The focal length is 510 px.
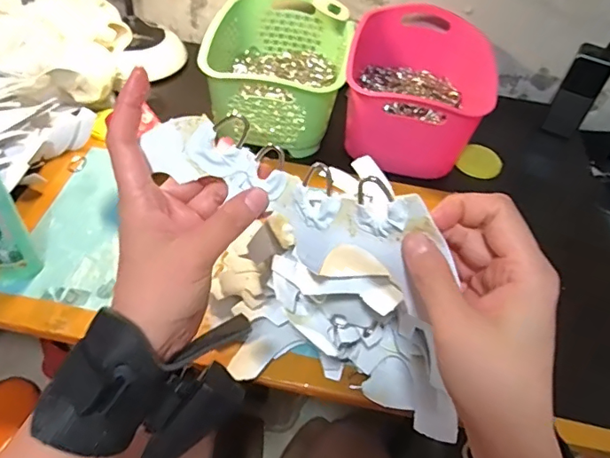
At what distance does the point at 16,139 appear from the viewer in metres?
0.624

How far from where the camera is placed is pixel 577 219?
71.3cm

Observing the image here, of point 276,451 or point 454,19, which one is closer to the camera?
point 454,19

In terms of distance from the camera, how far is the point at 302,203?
29.7cm

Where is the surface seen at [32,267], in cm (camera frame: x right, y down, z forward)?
(-30.0, 4.2, 55.2)

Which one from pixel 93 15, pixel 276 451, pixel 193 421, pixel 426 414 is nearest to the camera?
pixel 193 421

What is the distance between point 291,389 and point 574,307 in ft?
1.158

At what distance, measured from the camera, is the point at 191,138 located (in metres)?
0.304

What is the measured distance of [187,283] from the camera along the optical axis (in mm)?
284

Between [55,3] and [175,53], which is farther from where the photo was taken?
[175,53]

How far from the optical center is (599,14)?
768 millimetres

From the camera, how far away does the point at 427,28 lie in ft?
2.629

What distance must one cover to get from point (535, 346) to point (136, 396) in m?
0.212

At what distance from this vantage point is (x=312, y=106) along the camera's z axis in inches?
26.20

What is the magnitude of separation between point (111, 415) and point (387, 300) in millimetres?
199

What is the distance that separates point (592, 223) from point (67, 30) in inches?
30.85

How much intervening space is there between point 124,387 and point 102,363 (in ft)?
0.067

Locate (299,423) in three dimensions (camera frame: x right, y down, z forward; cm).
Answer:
(-1.5, 48.5, 126.9)

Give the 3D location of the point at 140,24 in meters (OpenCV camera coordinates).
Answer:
(-0.273, -0.339, 0.836)

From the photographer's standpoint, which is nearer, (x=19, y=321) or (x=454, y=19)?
(x=19, y=321)

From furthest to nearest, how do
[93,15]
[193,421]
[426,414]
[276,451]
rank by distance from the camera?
[276,451]
[93,15]
[426,414]
[193,421]

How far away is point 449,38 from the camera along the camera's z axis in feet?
2.617

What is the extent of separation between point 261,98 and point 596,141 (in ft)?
2.114
